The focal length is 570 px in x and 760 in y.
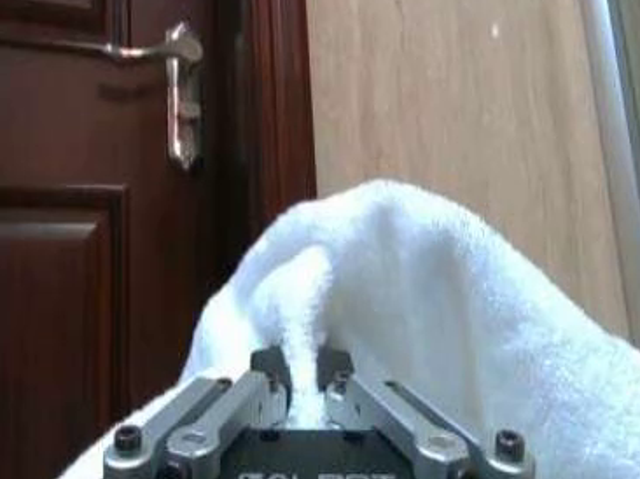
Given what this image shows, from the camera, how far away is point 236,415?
156 mm

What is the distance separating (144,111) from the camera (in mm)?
687

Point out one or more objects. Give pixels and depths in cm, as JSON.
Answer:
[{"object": "towel", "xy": [473, 347], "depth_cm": 21.2}]

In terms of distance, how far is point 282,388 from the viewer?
189 millimetres

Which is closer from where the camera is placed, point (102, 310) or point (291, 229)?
point (291, 229)

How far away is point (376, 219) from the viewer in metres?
0.23

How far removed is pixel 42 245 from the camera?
618mm

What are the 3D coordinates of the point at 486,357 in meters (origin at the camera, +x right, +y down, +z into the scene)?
(0.057, 0.031, 0.209)

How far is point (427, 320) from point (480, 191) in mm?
583

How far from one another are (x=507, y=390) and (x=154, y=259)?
53.8 centimetres

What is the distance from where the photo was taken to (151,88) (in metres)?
0.69

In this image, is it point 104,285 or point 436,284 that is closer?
point 436,284

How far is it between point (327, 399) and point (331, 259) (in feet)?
0.17

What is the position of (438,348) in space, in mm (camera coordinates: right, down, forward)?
(42, 30, 218)

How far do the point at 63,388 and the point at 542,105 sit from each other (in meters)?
0.70

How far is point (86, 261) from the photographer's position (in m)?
0.64

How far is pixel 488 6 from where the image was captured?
2.740ft

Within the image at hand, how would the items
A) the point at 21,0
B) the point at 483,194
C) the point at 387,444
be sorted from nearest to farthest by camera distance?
the point at 387,444 < the point at 21,0 < the point at 483,194
